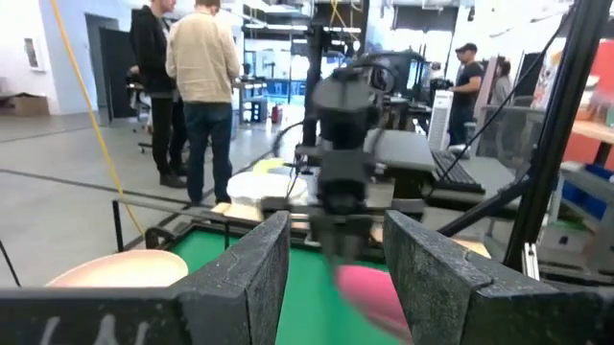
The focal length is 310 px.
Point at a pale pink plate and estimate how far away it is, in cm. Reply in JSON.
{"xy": [132, 268], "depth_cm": 47.7}
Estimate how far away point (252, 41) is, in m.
5.265
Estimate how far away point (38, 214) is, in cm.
249.5
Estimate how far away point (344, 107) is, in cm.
34.2
